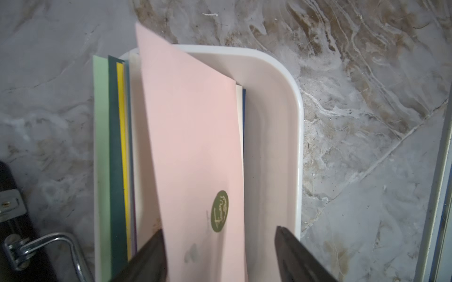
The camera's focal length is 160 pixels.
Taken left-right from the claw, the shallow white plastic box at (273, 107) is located 47 millimeters right.
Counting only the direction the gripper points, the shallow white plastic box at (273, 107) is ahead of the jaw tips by 83 millimeters.
